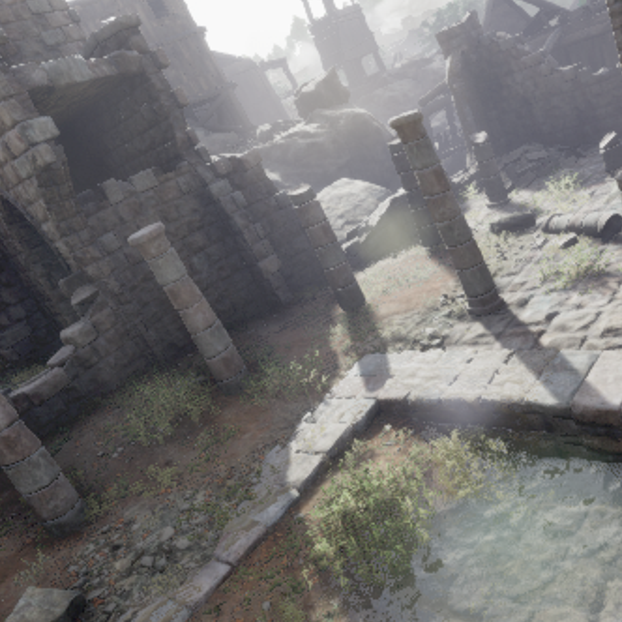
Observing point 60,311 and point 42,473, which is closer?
point 42,473

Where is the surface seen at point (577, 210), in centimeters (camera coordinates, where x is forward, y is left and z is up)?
(1417, -677, 255)

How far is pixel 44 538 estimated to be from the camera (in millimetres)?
9768

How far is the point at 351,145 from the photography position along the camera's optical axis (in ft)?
88.0

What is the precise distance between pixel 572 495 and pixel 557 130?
17.8 meters

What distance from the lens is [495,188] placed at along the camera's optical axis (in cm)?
1778

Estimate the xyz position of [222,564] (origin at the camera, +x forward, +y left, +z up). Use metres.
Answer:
(7.92, 1.04, -3.19)

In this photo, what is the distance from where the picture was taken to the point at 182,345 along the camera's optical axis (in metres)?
14.0

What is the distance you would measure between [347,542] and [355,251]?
10991 millimetres

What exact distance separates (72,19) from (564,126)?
15.8m

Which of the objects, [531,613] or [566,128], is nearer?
[531,613]

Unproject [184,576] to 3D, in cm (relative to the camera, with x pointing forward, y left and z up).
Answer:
(800, 150, -333)

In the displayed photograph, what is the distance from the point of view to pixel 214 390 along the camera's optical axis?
469 inches

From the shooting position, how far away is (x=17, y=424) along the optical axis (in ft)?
30.7

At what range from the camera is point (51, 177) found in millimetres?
11888

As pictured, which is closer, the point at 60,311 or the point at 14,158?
the point at 14,158

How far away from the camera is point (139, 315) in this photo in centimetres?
1340

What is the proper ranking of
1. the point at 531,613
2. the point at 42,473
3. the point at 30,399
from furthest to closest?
the point at 30,399 → the point at 42,473 → the point at 531,613

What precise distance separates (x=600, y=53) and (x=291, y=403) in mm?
22134

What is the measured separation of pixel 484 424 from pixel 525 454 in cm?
77

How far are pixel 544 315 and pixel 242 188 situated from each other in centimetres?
830

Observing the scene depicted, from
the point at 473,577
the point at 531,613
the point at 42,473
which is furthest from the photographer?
the point at 42,473

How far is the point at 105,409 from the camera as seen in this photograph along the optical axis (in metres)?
12.3
